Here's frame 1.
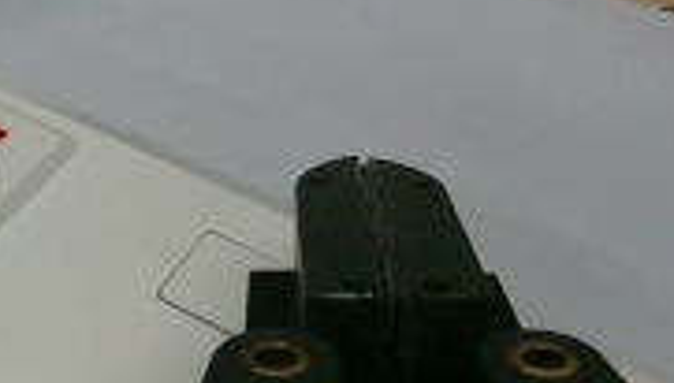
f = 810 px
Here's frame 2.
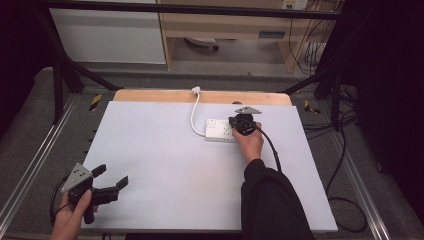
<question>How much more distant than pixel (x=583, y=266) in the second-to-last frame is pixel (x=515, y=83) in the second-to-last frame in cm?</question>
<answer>approx. 3.1 centimeters</answer>
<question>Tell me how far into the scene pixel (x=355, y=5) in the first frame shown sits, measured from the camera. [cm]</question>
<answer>approx. 19.7 centimeters</answer>
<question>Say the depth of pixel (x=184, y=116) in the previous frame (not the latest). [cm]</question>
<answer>approx. 17.3 centimeters</answer>
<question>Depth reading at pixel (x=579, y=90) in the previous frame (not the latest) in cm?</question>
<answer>approx. 17.9 centimeters</answer>
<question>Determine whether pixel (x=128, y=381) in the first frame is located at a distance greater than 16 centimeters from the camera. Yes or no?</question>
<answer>no</answer>
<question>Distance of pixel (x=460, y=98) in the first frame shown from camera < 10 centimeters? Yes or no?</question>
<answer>no</answer>
